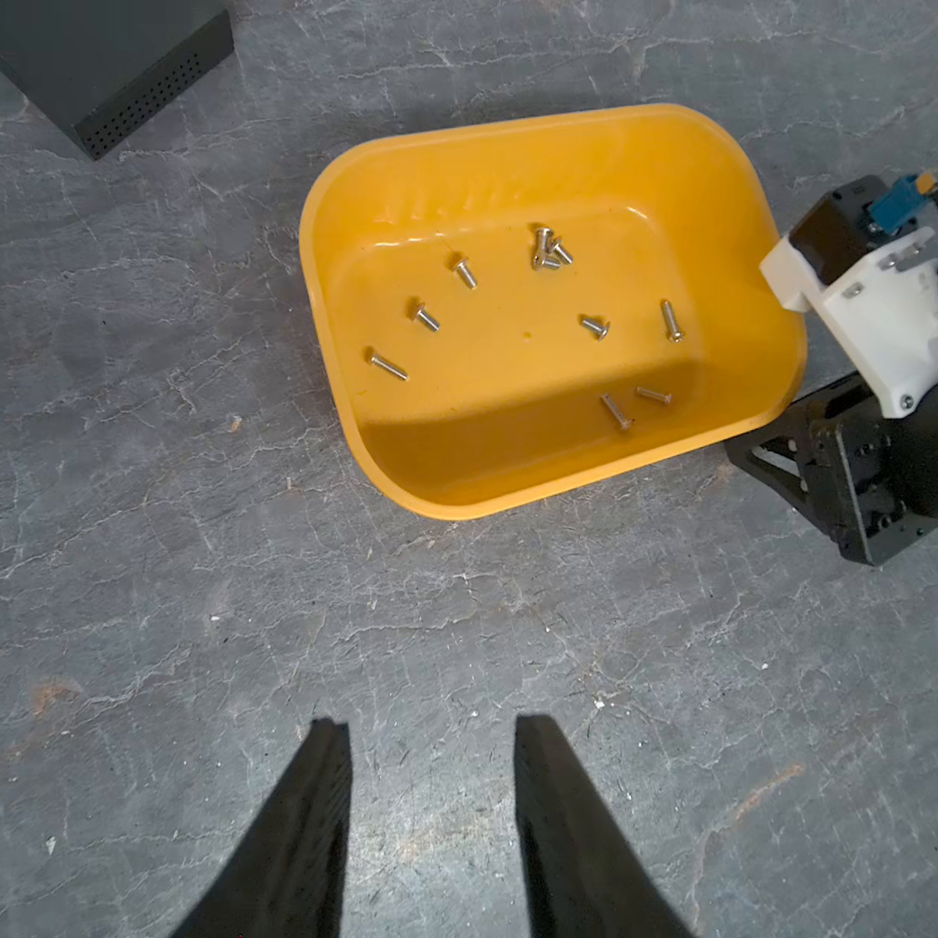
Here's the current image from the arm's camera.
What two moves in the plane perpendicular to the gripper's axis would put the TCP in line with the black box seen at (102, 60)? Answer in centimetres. left: 15.5 cm / up: 13.3 cm
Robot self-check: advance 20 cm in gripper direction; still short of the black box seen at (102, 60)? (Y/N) Y
